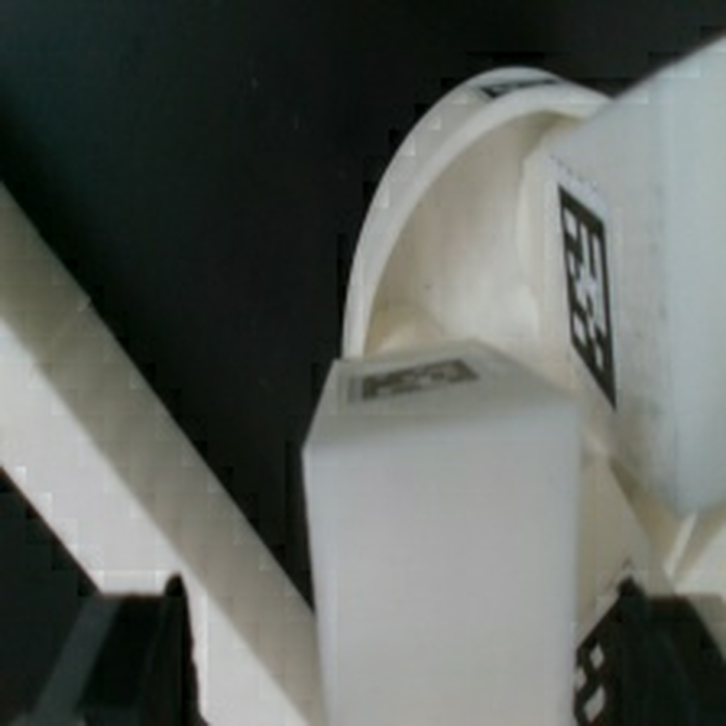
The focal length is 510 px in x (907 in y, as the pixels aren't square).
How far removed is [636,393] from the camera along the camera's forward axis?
0.075 m

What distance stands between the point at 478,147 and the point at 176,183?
87 mm

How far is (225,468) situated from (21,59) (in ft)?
0.290

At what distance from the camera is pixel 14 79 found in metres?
0.145

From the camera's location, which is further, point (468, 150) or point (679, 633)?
point (468, 150)

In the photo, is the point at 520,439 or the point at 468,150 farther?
the point at 468,150

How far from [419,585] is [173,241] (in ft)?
0.384

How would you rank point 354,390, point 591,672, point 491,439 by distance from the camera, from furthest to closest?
point 591,672 > point 354,390 > point 491,439

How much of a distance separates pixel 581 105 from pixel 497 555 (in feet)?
0.291

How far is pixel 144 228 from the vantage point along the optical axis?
0.506 ft

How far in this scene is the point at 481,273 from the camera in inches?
5.83

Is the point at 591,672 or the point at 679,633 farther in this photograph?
the point at 591,672

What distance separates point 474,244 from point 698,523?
77 mm

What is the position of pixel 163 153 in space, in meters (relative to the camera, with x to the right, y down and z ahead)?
(-0.060, -0.033, 0.150)

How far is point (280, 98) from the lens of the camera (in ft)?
0.486

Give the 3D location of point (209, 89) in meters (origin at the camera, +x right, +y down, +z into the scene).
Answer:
(-0.046, -0.043, 0.147)

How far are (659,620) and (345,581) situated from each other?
1.81 inches

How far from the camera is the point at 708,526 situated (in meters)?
0.144

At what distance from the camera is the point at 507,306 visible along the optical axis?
0.490 feet

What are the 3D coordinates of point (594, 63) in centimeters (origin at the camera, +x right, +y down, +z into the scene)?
(6.5, -4.8, 14.8)

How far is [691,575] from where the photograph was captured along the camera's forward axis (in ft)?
0.475

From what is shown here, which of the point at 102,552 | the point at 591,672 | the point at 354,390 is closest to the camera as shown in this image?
the point at 354,390

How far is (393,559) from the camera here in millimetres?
65
